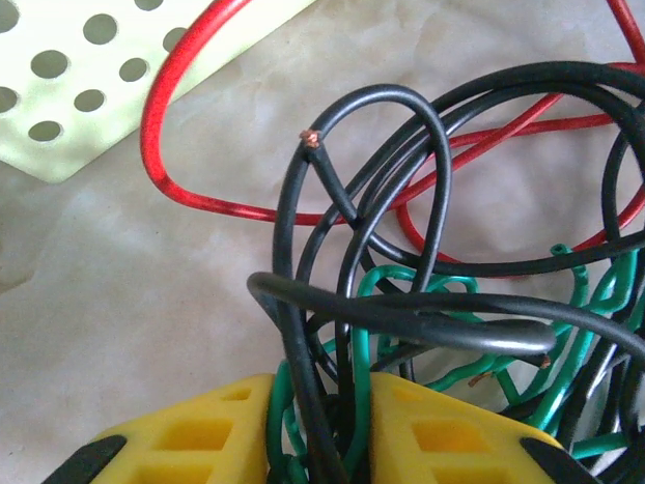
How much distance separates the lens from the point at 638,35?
0.12m

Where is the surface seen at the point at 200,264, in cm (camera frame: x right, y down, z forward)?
(-3.6, 0.7, 12.0)

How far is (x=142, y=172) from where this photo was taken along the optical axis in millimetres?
130

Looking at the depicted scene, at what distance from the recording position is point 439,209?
0.09 m

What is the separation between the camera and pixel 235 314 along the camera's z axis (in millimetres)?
115

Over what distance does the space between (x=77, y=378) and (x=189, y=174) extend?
0.07 metres

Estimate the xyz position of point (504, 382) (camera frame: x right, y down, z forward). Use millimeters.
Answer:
(46, 35, 102)

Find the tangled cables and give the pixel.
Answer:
(408, 321)

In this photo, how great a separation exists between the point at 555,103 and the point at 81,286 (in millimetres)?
153

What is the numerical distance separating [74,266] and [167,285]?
0.103ft

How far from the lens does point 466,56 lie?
0.428 ft

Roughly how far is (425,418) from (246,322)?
0.06 metres

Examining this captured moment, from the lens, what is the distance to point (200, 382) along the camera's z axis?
11.1cm

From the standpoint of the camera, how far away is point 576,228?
11.3 centimetres

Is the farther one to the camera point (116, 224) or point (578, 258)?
point (116, 224)

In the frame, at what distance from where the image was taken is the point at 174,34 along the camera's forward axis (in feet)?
0.39

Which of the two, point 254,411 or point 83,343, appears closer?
point 254,411
